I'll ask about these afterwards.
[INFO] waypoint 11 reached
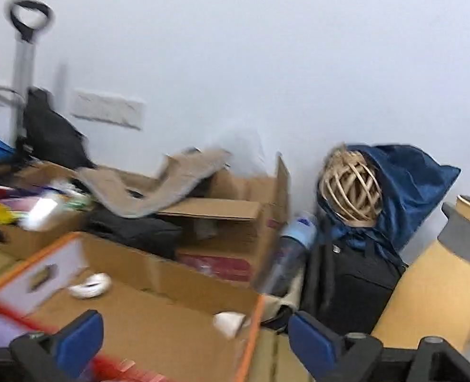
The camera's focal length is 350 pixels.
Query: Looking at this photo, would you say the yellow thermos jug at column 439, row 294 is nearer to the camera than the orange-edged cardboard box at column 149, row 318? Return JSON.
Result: {"answer": true}
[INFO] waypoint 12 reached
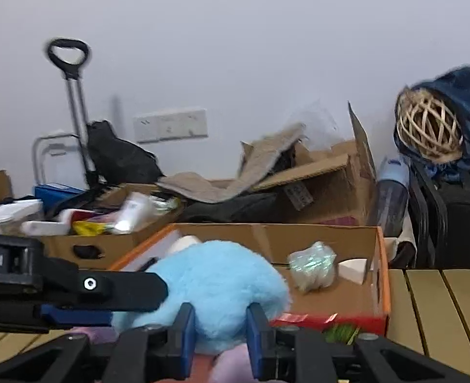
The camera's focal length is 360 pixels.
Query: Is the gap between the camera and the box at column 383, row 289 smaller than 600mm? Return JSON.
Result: {"answer": true}
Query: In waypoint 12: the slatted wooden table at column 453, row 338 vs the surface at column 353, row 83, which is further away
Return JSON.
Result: {"answer": "surface at column 353, row 83"}
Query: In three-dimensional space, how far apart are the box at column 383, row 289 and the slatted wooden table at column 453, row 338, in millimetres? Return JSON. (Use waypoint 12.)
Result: {"answer_mm": 113}
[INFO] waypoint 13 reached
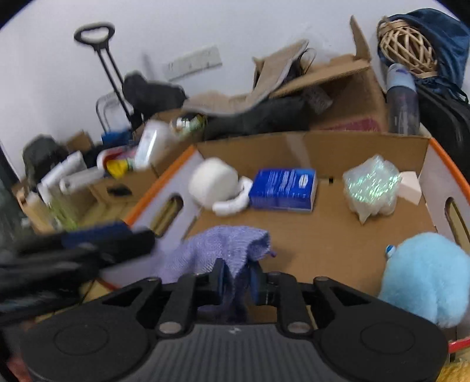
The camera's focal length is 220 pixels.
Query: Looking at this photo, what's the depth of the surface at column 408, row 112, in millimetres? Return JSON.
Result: {"answer_mm": 274}
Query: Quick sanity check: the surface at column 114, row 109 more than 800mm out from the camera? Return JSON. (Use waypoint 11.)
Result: {"answer": true}
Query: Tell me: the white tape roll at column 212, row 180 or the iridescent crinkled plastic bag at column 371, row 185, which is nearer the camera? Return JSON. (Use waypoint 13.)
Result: {"answer": "iridescent crinkled plastic bag"}
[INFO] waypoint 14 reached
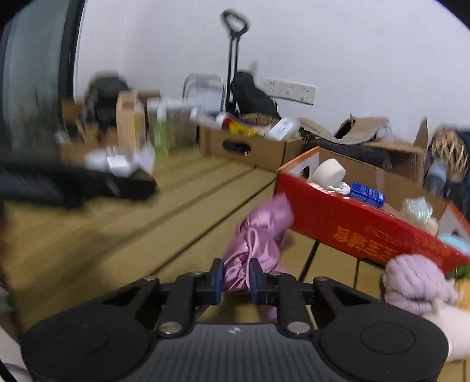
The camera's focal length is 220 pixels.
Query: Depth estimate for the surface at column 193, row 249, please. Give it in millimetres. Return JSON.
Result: {"answer_mm": 227}
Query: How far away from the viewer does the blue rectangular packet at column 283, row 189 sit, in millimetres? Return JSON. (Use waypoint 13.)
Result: {"answer_mm": 242}
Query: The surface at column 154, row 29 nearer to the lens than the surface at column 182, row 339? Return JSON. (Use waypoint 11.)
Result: {"answer": false}
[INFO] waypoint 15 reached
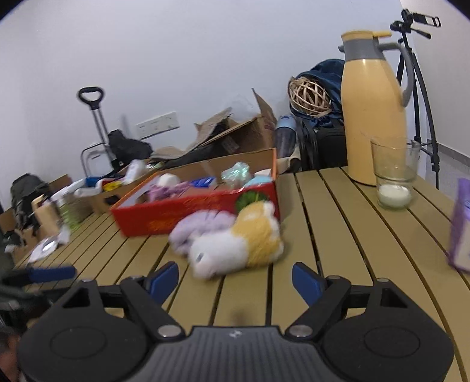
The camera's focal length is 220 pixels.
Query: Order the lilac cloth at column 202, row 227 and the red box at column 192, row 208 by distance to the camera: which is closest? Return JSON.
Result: {"answer": "lilac cloth"}
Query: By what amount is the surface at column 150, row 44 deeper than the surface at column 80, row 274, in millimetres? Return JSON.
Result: {"answer_mm": 625}
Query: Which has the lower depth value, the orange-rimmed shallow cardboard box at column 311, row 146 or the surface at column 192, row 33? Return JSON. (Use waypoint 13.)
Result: {"answer": "orange-rimmed shallow cardboard box at column 311, row 146"}
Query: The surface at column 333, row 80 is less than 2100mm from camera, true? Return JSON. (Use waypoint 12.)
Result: {"answer": true}
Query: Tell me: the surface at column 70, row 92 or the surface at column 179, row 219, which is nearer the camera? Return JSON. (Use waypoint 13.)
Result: {"answer": "surface at column 179, row 219"}
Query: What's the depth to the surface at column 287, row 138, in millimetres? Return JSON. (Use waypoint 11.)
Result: {"answer_mm": 1039}
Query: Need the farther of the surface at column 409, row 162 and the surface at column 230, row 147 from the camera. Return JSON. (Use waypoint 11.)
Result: {"answer": "surface at column 230, row 147"}
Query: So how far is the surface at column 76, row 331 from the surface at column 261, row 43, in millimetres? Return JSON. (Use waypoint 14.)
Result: {"answer_mm": 1194}
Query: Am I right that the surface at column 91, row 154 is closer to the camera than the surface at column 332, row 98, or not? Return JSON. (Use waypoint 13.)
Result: {"answer": false}
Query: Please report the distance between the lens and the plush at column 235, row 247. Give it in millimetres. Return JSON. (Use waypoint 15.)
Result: {"answer_mm": 245}
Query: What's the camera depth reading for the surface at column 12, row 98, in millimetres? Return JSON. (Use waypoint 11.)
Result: {"answer_mm": 1109}
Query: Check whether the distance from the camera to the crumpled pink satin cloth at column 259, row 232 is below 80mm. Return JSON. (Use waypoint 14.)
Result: {"answer": false}
